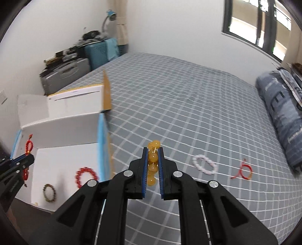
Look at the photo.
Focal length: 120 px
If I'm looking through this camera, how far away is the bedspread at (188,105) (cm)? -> Approximately 55.1 centimetres.
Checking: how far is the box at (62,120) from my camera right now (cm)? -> It's 24.5 centimetres away.
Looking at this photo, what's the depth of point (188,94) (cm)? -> Around 63.1 centimetres.
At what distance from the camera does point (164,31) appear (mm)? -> Maybe 873 millimetres.
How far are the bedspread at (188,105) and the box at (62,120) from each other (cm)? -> About 52.6 centimetres, straight-line.
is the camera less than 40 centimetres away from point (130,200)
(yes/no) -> yes
